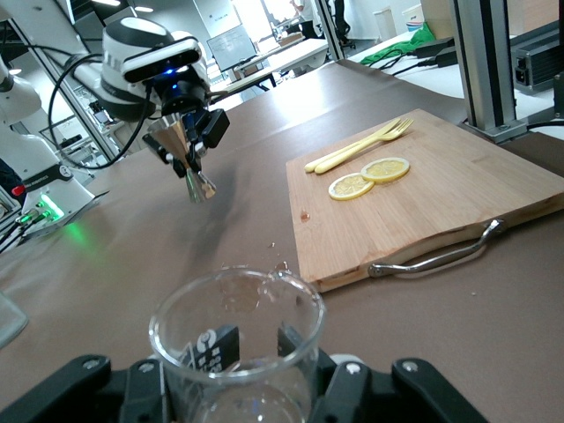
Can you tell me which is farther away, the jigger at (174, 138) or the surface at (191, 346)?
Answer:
the jigger at (174, 138)
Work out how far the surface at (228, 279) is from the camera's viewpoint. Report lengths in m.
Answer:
0.144 m
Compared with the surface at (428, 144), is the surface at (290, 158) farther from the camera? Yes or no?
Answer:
yes
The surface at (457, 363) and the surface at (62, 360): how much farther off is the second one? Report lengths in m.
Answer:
0.181 m
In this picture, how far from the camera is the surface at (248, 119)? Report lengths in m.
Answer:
1.183 m
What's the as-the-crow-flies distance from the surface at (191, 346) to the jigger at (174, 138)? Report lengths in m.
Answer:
0.355 m
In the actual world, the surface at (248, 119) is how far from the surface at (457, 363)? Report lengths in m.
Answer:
1.086 m
